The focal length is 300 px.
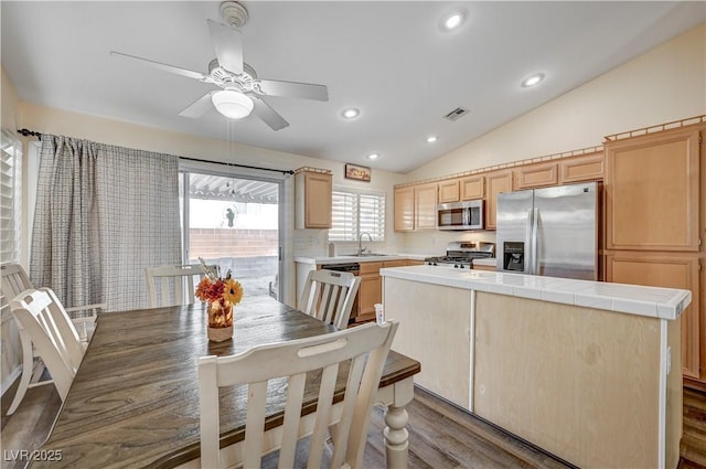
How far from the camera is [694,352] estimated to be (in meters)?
2.41

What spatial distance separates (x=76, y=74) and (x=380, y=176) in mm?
3842

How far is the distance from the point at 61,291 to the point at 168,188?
126cm

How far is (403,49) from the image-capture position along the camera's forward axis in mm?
2549

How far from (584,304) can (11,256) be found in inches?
155

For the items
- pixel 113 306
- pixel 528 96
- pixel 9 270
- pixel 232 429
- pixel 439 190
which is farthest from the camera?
pixel 439 190

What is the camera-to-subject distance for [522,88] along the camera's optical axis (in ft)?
11.3

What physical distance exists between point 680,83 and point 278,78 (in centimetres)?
374

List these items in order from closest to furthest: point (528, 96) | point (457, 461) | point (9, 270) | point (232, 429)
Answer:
point (232, 429)
point (457, 461)
point (9, 270)
point (528, 96)

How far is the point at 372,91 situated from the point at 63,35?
2.36 metres

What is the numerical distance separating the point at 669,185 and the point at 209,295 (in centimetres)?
358

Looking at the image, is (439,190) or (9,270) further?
(439,190)

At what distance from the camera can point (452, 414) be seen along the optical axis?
2.02 meters

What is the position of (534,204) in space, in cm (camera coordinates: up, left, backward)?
(32, -192, -322)

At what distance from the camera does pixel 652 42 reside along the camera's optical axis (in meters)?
2.93

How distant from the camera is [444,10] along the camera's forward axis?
7.30 feet

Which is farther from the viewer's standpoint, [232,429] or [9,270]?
[9,270]

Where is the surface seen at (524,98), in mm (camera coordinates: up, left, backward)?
(1623, -2052, -3643)

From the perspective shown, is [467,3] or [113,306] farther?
[113,306]

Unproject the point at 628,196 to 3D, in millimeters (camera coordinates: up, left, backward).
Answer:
(342, -2507, -2773)

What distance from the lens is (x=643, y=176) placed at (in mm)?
2691

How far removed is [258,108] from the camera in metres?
2.10

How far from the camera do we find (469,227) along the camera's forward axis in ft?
13.6
